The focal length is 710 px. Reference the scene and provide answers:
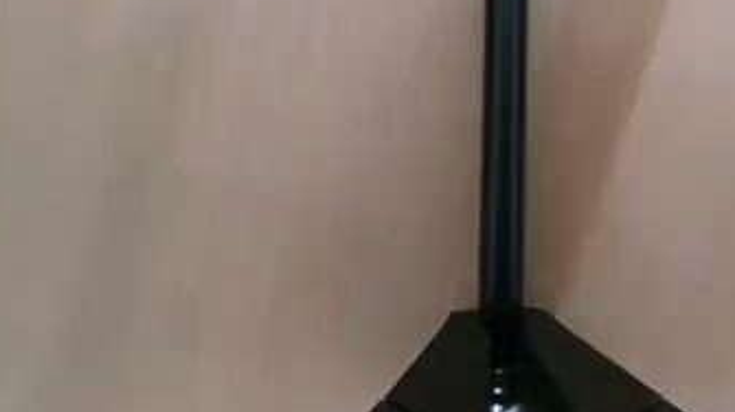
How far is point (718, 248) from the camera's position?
9.8cm

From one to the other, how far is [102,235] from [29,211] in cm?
1.1

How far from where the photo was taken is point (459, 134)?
0.330ft

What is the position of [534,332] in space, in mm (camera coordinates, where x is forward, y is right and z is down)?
(94, 23, 17)

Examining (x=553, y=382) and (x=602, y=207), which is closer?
(x=553, y=382)

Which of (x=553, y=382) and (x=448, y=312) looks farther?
(x=448, y=312)

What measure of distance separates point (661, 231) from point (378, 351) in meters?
0.04

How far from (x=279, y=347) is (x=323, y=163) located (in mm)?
29

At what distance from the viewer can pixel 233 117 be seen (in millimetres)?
105

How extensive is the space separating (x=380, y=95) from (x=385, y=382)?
0.141 feet

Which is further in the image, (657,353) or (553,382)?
(657,353)

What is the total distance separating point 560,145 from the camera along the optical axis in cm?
9.9

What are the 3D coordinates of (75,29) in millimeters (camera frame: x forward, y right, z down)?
(106, -41, -25)

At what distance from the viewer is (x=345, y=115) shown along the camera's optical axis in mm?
103

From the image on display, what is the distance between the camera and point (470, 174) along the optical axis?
0.10m

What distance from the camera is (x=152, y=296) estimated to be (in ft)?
0.36

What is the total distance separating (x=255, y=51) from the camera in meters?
0.10
